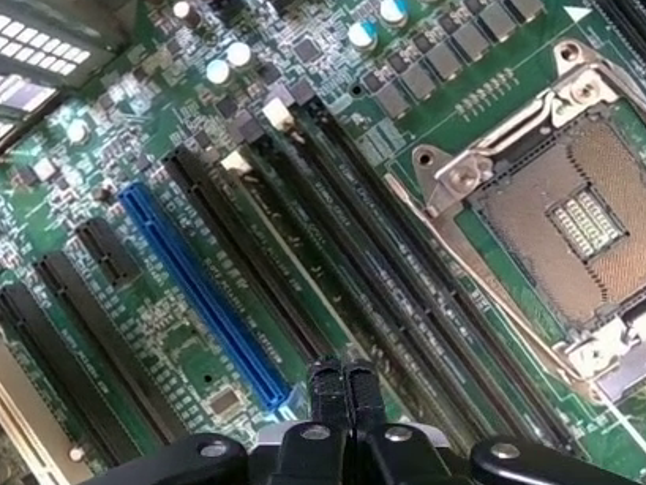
Check whether the spot at <376, 451> lies at a greater depth than the spot at <297, 304>. Answer yes or no.
No
distance camera the open processor socket near <582, 226>
Tell me briefly.
Around 0.20 metres.
Report the depth value at the spot at <160, 139>. Tell me briefly.
About 0.22 metres from the camera.
What is the distance between the camera and the spot at <460, 397>? Tell me briefly.
Estimated at 0.21 metres.
What's the range from the camera to the spot at <596, 27>? Answer in a sentence.
The camera is 0.20 metres from the spot at <596, 27>.
Could you estimate how far the spot at <82, 263> is from the camera? Tell me briefly.
0.22 metres or so.
